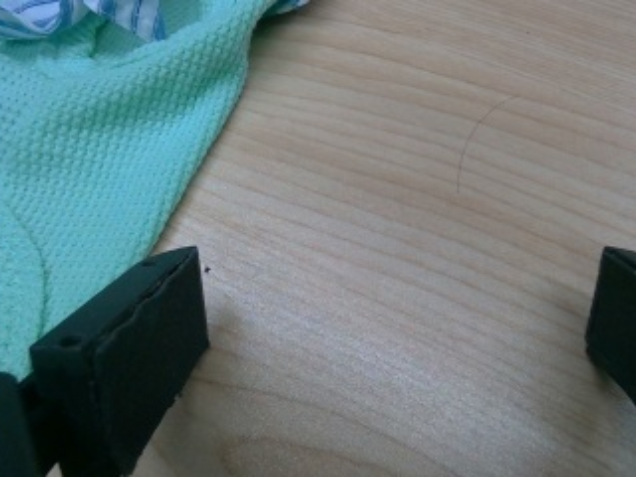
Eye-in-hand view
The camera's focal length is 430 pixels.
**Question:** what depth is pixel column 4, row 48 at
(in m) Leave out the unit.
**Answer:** 0.146

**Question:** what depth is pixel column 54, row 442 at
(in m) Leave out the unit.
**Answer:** 0.062

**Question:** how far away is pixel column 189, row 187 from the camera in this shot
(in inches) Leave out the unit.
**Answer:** 4.8

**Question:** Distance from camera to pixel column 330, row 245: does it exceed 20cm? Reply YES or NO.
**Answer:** NO

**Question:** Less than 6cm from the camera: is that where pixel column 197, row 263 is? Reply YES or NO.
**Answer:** NO

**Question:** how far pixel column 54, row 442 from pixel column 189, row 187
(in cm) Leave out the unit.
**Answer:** 7.4

